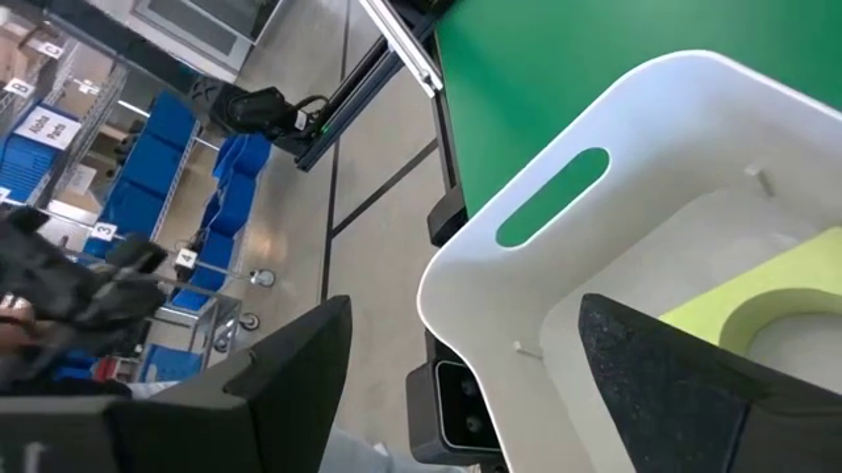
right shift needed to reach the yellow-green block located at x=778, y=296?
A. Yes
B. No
A
